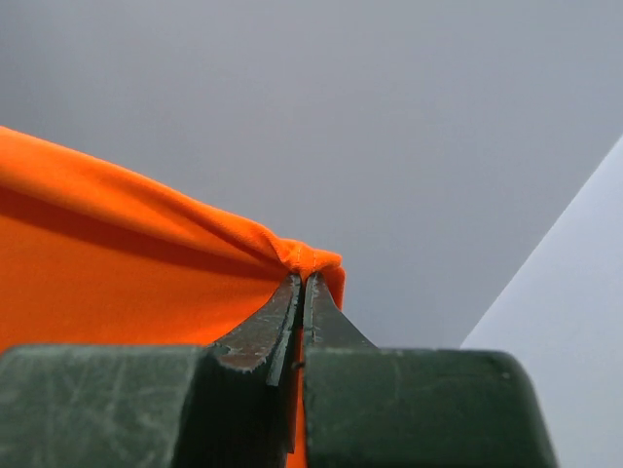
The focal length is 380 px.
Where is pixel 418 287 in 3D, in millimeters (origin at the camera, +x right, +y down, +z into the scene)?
(200, 111, 773)

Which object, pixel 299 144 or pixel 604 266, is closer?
pixel 604 266

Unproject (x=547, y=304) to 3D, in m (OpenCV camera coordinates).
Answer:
(0.350, 0.111, 0.582)

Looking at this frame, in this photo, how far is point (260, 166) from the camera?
28.83 inches

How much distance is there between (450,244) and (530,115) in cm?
25.3

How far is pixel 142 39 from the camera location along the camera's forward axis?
26.47 inches

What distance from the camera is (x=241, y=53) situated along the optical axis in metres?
0.65

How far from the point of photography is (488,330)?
0.72 m

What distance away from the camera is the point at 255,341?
0.08 m

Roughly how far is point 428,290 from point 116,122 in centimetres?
71.1

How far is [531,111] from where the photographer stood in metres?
0.58

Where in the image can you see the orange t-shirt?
[117, 263]

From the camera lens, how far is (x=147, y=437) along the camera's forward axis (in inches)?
1.16

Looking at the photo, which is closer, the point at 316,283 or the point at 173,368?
the point at 173,368

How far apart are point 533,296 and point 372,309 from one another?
12.49 inches

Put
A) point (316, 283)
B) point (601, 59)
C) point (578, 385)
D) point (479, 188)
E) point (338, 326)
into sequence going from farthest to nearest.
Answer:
1. point (479, 188)
2. point (601, 59)
3. point (578, 385)
4. point (316, 283)
5. point (338, 326)

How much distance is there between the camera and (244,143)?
0.72 m

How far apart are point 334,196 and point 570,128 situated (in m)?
0.40
